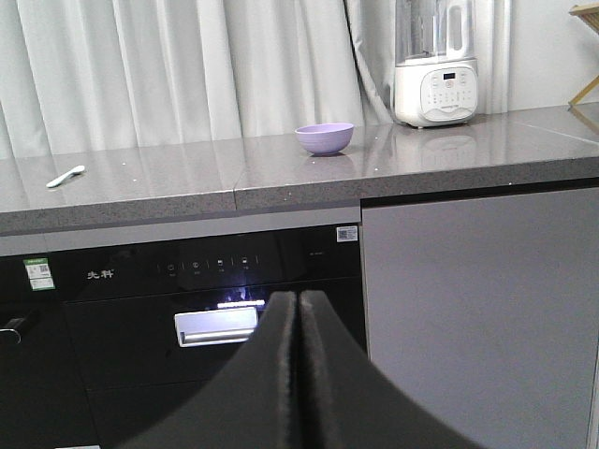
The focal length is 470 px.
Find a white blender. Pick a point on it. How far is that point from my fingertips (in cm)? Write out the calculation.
Where the fingertips would meet: at (300, 326), depth ≈ 12.0 cm
White blender: at (435, 61), depth ≈ 122.2 cm
Ahead = object depth - fingertip depth = 122.2 - 12.0 = 110.2 cm
Right of the fingertips ≈ 35.0 cm
Down from the fingertips ≈ -41.5 cm
Straight-line distance = √(ahead² + right² + down²) = √(110.2² + 35.0² + (-41.5)²) = 122.8 cm
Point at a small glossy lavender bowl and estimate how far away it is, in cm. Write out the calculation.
Pixel: (323, 139)
Edge pixels: (299, 141), (351, 137)
Size in the image = √((351 - 299)² + (141 - 137)²) = 52 px
Real size ≈ 11.4 cm
Distance = focal length · real size / size in the image = 470 · 11.4 / 52 = 103.0 cm
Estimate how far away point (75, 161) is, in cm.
131.8
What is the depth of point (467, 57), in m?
1.222
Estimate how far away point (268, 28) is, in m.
1.374
